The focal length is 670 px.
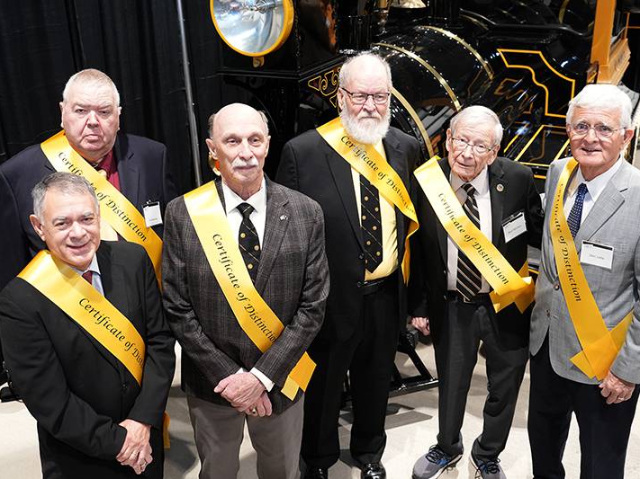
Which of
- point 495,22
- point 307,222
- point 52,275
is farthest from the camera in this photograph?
point 495,22

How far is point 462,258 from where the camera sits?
86.5 inches

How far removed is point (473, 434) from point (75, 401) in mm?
1748

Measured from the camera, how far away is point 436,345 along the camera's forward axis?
237 cm

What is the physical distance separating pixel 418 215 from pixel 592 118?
2.25 feet

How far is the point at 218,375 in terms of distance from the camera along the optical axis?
1878 mm

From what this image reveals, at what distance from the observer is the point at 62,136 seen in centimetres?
219

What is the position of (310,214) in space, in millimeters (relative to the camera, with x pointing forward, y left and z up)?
(1919, 28, 72)

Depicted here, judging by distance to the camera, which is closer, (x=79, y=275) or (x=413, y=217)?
(x=79, y=275)

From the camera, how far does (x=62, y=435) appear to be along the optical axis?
5.27ft

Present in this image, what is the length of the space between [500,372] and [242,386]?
3.10 ft

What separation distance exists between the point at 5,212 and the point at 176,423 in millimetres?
1239

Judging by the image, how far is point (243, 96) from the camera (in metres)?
4.14

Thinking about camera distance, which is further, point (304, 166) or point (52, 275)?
point (304, 166)

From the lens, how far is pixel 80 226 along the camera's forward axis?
1579 millimetres

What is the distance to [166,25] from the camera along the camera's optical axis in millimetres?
3818

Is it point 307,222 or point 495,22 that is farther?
point 495,22

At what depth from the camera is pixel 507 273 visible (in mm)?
2135

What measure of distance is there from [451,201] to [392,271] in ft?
0.99

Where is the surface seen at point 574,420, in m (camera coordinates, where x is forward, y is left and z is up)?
(2.86, -1.09, -0.77)

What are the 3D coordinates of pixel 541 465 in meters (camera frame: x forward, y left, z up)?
(2.25, -0.75, -0.76)

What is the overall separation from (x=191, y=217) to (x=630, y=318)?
125 cm

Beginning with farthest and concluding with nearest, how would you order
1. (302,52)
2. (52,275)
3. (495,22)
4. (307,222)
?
(495,22)
(302,52)
(307,222)
(52,275)
